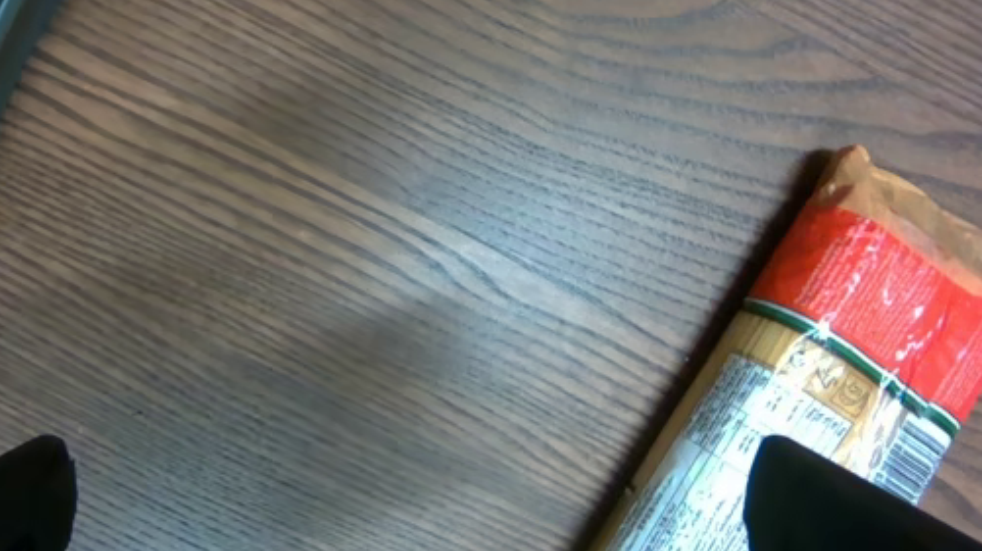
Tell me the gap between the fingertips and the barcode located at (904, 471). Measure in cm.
20
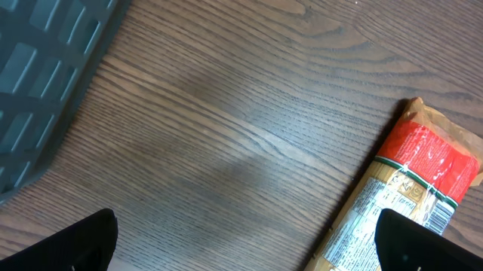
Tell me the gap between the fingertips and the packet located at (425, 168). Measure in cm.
19
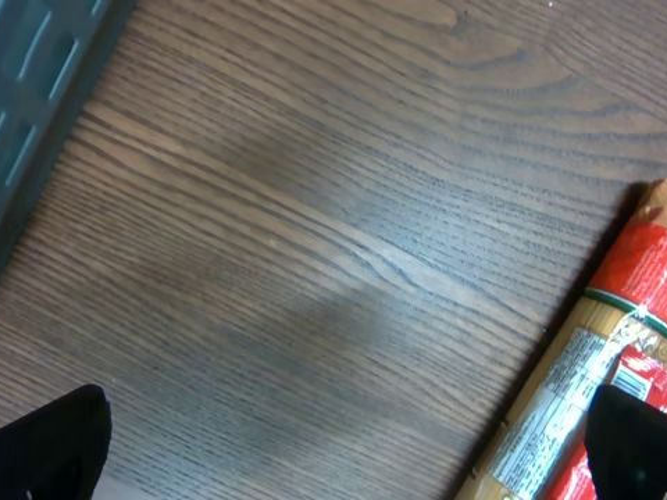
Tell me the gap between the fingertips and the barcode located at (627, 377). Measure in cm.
17
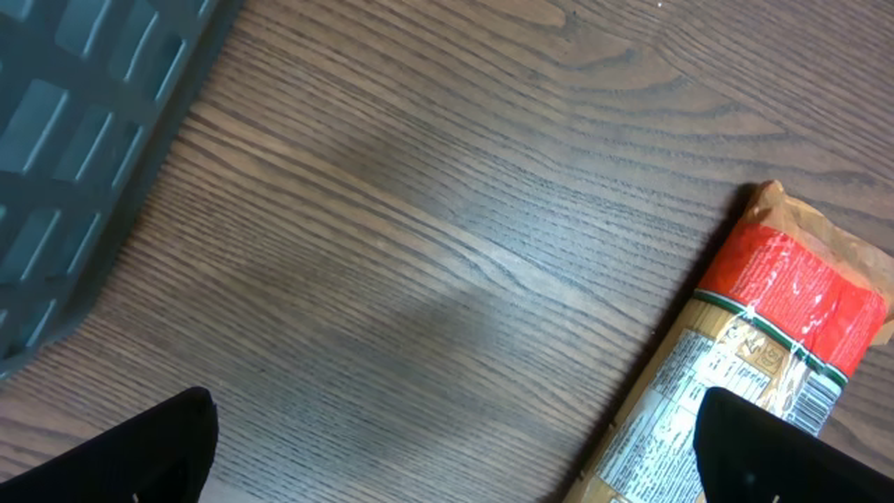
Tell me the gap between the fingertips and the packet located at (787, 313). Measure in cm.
19
